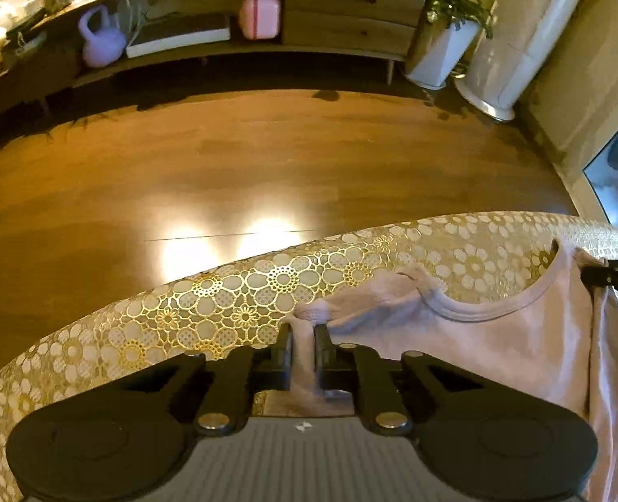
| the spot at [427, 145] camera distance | 37.1 inches |
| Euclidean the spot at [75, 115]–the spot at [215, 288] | 49.3 inches |
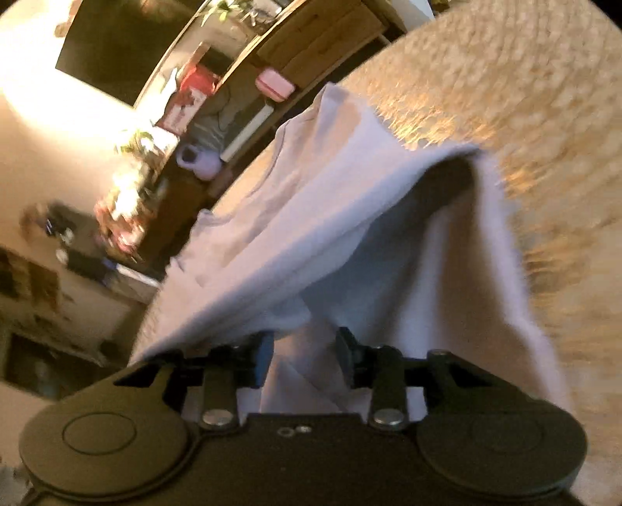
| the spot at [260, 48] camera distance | 37.6 inches |
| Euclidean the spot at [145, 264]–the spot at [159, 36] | 64.5 inches |
